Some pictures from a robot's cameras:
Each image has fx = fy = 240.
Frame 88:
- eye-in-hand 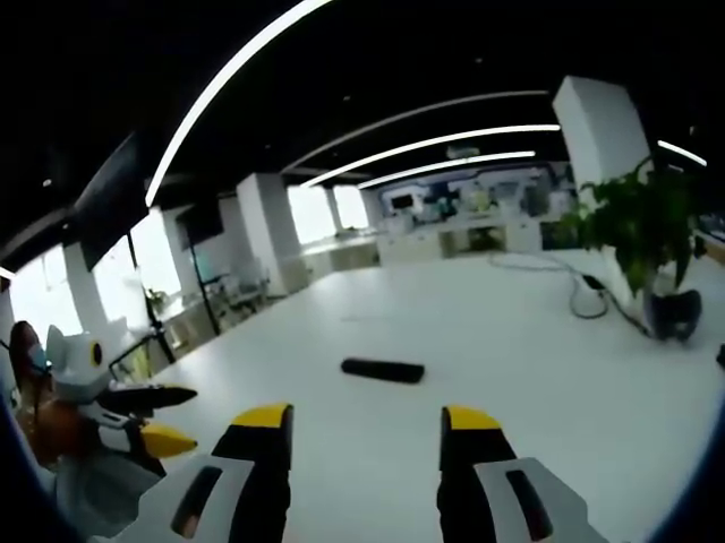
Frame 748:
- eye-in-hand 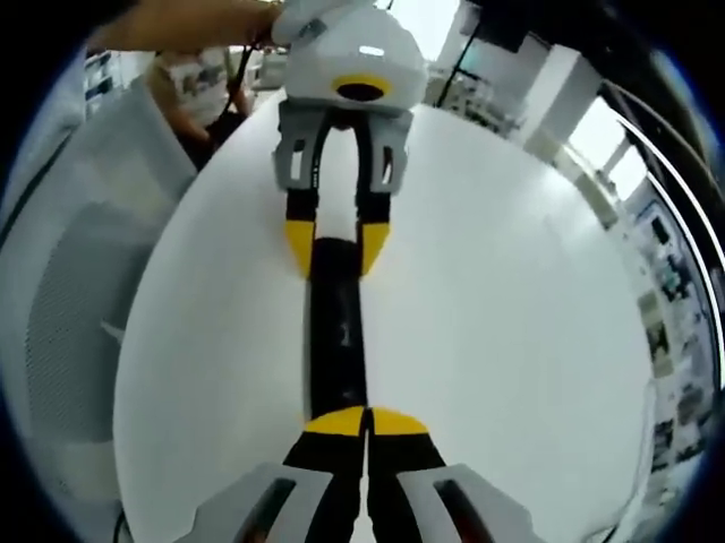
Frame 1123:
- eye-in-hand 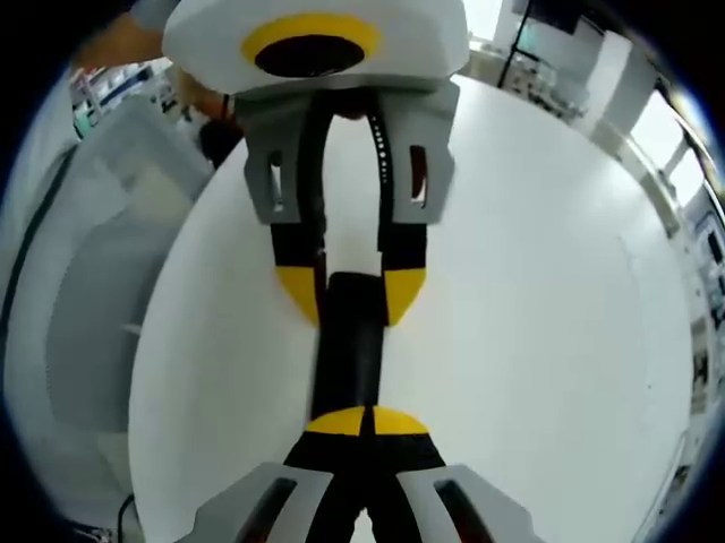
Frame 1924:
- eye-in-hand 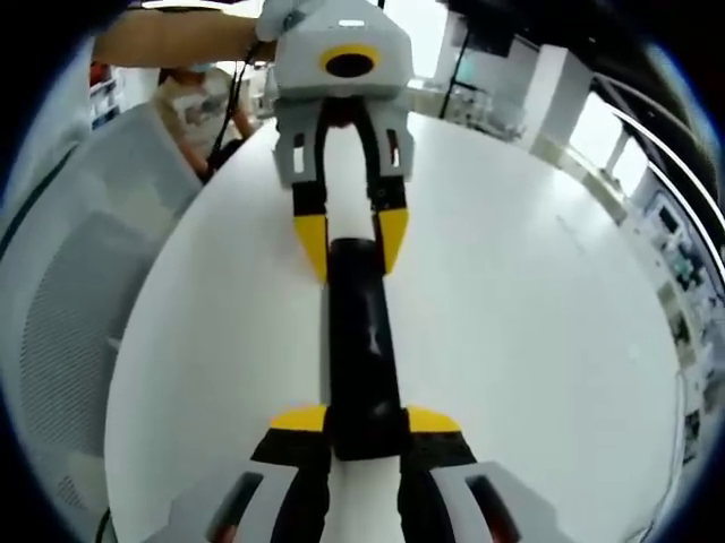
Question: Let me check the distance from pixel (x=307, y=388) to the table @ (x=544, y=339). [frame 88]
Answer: 42.7 centimeters.

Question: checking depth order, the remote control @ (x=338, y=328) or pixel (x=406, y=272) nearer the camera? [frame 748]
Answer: The remote control @ (x=338, y=328).

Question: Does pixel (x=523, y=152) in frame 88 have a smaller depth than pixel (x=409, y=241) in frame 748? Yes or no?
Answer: No.

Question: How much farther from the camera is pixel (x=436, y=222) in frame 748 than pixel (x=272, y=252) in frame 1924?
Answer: 6.9 centimeters.

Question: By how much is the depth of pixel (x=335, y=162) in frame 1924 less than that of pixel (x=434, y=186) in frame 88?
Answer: 427.2 centimeters.

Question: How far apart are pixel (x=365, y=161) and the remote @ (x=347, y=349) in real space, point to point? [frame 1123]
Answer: 18.3 centimeters.

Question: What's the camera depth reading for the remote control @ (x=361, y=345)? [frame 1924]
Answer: 12.8 centimeters.

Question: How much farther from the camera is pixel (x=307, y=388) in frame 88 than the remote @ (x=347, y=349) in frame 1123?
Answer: 24.7 centimeters.

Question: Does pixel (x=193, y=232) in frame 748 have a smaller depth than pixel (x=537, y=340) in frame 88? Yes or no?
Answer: Yes.

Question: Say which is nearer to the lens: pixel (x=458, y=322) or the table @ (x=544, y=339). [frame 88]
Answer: The table @ (x=544, y=339).

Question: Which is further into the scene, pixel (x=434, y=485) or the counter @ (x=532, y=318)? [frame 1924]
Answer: The counter @ (x=532, y=318).

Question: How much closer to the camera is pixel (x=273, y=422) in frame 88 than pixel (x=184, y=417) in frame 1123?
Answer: 4.1 centimeters.

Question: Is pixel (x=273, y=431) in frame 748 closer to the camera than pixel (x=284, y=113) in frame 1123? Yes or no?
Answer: No.

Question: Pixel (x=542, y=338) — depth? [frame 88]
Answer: 33.4 centimeters.

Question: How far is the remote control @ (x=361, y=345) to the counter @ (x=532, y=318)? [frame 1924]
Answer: 17.2 centimeters.

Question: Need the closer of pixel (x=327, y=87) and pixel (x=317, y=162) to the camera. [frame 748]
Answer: Pixel (x=327, y=87).

